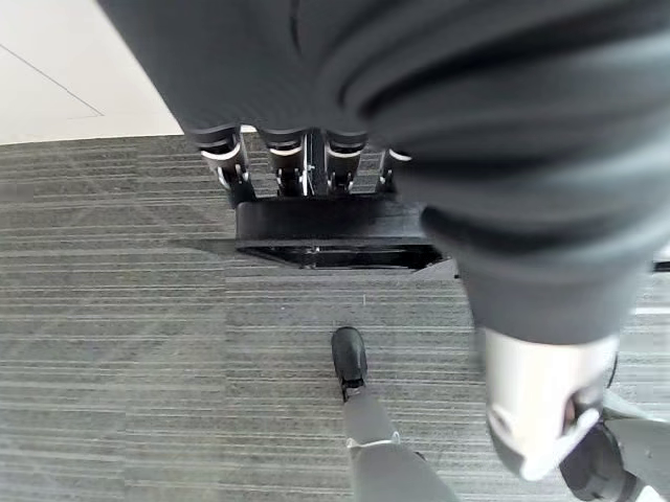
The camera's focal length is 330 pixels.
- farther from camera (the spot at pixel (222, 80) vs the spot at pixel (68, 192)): The spot at pixel (68, 192).
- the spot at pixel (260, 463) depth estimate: 686 mm.
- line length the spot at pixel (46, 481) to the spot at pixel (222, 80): 1070 mm.
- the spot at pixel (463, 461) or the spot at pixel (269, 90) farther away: The spot at pixel (463, 461).
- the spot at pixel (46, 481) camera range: 736 mm.
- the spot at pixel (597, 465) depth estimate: 337 mm.
